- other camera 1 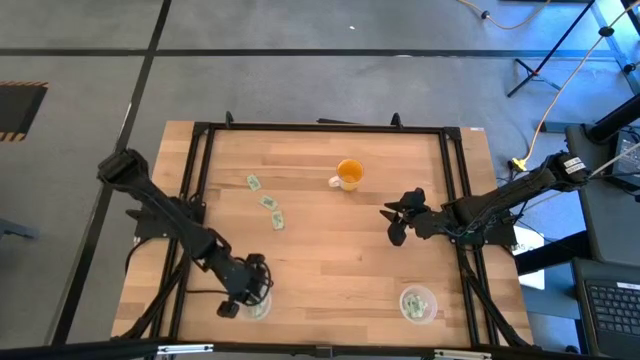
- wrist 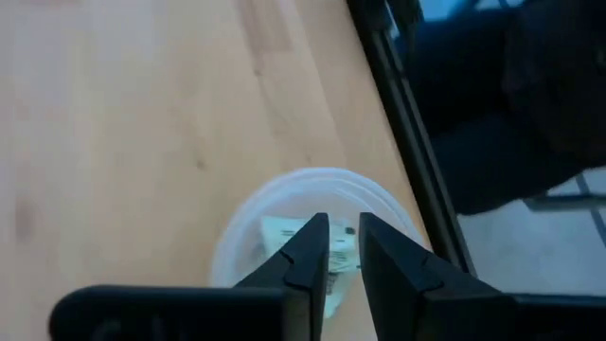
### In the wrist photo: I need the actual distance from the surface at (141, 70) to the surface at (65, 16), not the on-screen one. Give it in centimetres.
5.2 cm

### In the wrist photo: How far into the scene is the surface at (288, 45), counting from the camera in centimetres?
22.9 cm

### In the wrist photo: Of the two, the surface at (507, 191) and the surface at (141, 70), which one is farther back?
the surface at (507, 191)

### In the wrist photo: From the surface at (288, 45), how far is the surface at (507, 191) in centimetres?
57.7 cm

